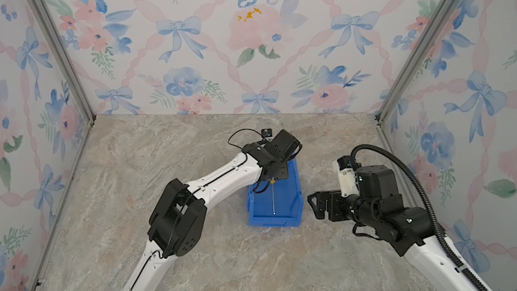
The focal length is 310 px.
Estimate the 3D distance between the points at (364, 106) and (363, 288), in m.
0.705
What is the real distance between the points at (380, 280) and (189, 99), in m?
0.867
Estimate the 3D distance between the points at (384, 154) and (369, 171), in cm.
5.8
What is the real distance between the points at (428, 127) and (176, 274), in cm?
92.0
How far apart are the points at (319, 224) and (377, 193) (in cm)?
39.1
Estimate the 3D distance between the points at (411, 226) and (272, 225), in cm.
43.3
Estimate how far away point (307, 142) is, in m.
1.146
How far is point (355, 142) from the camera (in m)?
1.145
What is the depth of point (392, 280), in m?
0.838
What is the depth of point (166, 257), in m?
0.586
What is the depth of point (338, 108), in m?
1.236
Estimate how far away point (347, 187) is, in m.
0.695
